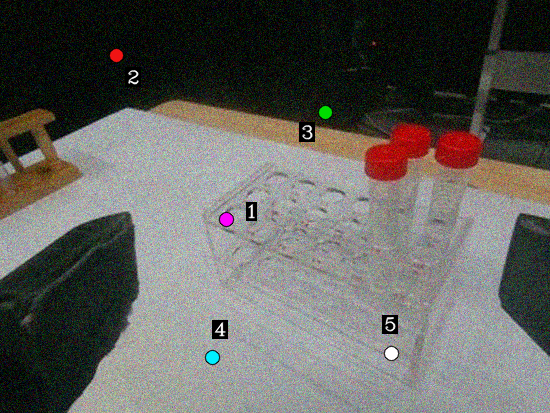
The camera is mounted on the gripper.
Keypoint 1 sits 26 centimetres from the camera.
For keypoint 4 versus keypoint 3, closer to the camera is keypoint 4.
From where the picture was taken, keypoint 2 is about 133 centimetres away.
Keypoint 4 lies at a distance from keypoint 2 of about 136 centimetres.
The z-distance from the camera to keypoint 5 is 23 centimetres.
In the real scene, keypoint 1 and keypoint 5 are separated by 14 centimetres, point to point.
